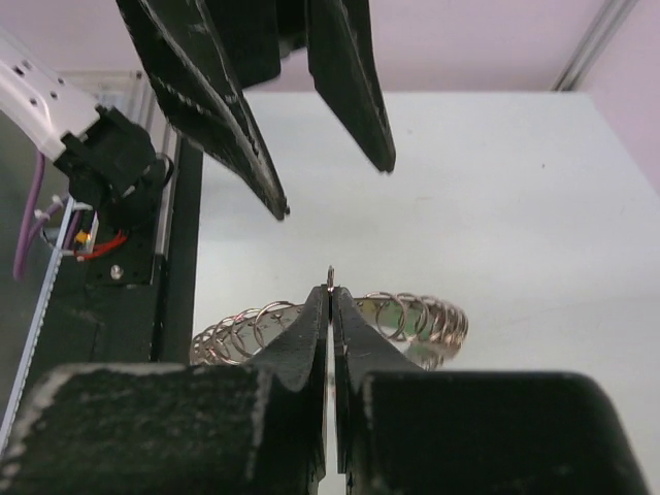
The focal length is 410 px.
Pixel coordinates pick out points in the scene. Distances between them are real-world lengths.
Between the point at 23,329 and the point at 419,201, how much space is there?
50.6 cm

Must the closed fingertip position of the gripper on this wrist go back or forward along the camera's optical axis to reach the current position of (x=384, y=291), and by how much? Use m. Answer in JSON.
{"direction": "forward", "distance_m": 0.346}

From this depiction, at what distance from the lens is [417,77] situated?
2.445ft

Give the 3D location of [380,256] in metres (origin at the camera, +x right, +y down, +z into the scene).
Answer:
(0.058, 0.008, 0.522)

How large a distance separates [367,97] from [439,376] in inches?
5.55

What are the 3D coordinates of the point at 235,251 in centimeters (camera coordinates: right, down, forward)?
(-12.5, 0.2, 50.8)

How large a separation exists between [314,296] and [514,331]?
0.419 m

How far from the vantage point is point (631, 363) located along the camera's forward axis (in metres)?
0.467

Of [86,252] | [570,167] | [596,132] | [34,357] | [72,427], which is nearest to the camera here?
[72,427]

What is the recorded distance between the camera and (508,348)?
0.467 metres

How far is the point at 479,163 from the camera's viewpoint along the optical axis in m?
0.629

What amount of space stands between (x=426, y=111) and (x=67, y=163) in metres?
0.533

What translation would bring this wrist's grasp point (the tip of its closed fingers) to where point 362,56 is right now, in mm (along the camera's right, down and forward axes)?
(12, -91, 5)

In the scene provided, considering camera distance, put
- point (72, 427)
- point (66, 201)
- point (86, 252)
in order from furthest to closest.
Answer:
point (66, 201)
point (86, 252)
point (72, 427)

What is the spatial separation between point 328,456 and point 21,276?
0.498 metres

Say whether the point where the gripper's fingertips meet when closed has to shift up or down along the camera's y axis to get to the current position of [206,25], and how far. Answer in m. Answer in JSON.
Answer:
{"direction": "up", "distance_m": 0.091}

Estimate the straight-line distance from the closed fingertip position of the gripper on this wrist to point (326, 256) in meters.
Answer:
0.366

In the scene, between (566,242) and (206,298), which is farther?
(566,242)

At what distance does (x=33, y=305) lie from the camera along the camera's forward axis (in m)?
0.448

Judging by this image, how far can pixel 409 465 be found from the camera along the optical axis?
0.030 meters

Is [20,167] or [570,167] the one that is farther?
[570,167]

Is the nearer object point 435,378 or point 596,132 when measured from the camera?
point 435,378

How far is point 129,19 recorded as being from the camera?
0.147 metres

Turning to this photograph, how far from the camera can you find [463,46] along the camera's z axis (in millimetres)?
703

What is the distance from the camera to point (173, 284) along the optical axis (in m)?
0.483

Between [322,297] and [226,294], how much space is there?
369 millimetres

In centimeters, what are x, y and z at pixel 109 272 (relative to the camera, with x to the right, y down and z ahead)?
(-26.3, 2.7, 46.8)
